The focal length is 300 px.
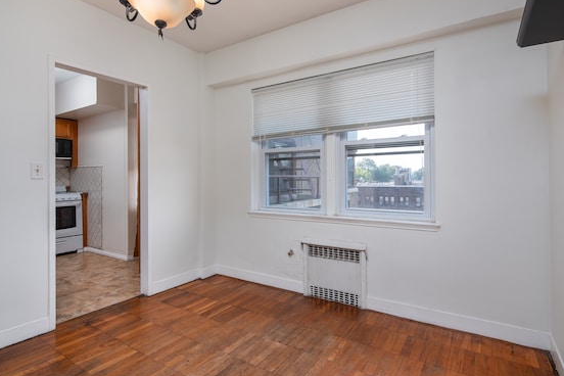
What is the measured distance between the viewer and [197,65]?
372 centimetres

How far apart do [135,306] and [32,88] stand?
209 cm

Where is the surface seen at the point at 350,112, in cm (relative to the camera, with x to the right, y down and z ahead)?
(67, -73, 291)

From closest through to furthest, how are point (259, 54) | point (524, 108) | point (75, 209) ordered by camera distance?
point (524, 108), point (259, 54), point (75, 209)

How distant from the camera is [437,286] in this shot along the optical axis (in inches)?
98.9

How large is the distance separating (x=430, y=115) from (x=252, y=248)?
92.0 inches

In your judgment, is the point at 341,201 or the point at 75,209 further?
the point at 75,209

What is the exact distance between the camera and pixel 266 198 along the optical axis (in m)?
3.68

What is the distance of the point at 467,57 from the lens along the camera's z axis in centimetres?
234

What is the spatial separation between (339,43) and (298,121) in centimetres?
87

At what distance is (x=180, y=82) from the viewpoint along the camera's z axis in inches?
139

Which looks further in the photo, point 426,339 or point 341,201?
point 341,201

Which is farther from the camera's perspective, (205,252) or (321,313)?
(205,252)

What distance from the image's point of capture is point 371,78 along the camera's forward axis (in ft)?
9.15

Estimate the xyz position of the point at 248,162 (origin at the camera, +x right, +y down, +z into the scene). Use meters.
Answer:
(-0.39, -0.30, 3.60)

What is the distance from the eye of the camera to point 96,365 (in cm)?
207

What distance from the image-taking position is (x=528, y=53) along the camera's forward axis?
6.94 ft

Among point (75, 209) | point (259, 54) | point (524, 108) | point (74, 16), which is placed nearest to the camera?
point (524, 108)

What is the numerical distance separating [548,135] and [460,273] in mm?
1180

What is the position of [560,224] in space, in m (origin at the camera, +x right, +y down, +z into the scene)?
(1.72, 0.22, 1.86)

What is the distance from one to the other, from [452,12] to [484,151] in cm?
109

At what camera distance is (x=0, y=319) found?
228cm

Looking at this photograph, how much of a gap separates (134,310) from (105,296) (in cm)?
53
